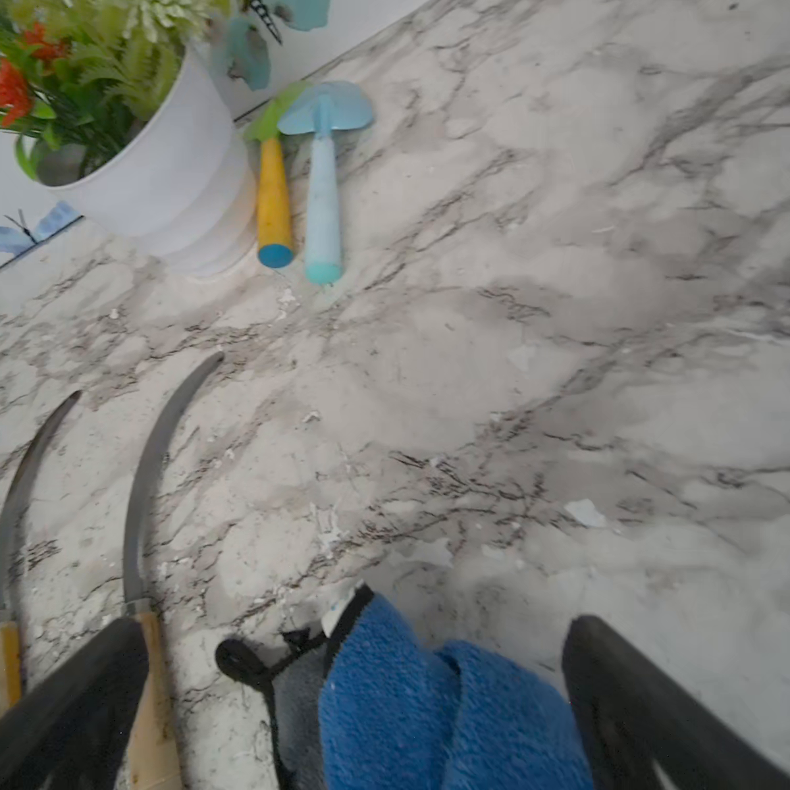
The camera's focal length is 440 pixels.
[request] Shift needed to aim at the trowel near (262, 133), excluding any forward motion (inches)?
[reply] 2.9 left, 4.1 up
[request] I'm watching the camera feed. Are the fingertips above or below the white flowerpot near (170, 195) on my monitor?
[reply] below
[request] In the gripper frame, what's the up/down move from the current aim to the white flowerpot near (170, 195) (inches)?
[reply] 2.7 up
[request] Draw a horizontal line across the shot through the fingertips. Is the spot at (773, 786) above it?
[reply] no
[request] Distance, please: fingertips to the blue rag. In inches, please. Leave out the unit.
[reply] 3.1
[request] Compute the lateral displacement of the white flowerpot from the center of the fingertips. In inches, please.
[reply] 4.4 left
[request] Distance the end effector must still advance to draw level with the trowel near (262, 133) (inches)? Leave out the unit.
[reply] 13.7
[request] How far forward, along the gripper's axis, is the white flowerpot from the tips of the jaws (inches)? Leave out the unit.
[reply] 9.1
